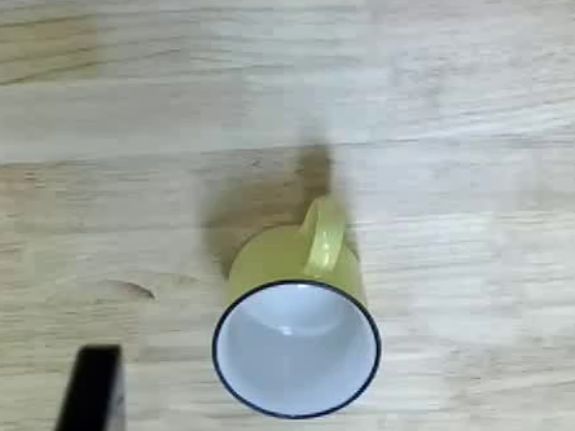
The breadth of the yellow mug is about 4 inches.
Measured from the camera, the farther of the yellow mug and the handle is the yellow mug.
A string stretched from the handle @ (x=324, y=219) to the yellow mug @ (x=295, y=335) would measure 5 inches.
